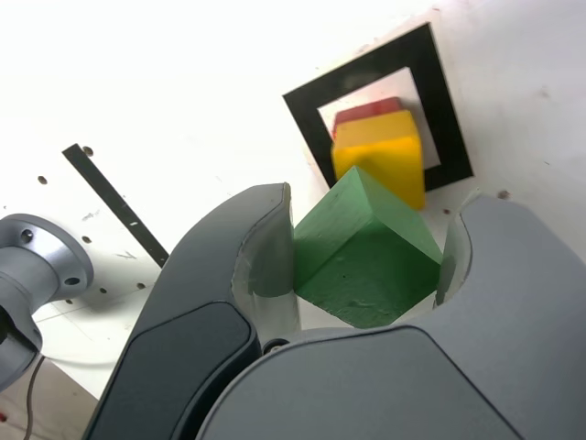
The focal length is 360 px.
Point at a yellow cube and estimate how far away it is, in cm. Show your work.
Position in the image: (381, 144)
Opposite edges: (334, 168), (421, 158)
Apparent size = √((421 - 334)² + (168 - 158)²) = 88 px
Actual size ≈ 4.0 cm
Depth = focal length × actual size / apparent size = 360 × 4.0 / 88 = 16.4 cm
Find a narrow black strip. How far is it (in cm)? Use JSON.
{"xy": [74, 153], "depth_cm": 29.3}
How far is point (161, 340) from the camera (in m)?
0.069
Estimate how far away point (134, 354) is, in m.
0.067
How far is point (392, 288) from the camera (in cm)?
11.6
